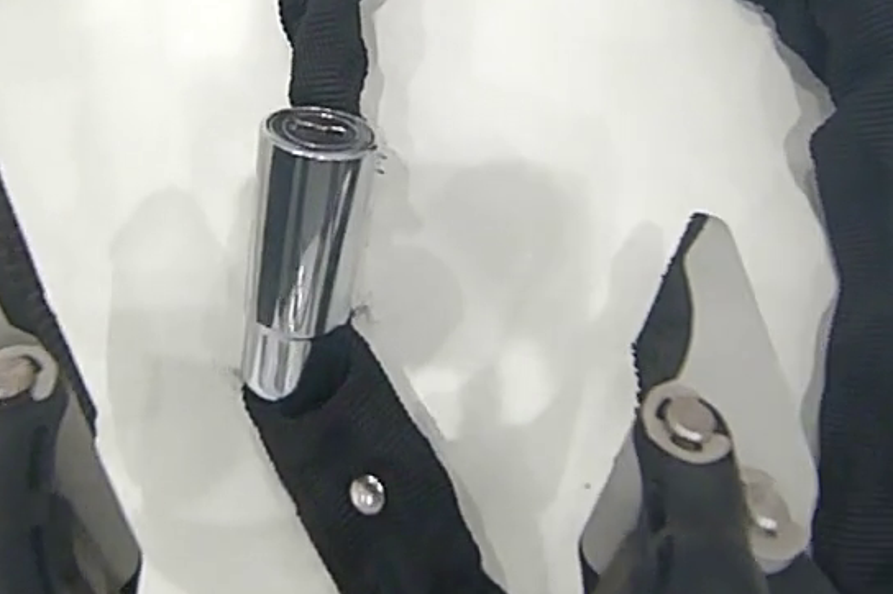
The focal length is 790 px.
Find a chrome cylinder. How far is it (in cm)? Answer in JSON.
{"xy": [315, 159], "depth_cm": 11.5}
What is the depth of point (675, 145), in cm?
15.5
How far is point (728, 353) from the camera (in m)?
0.10
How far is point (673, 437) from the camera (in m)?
0.09
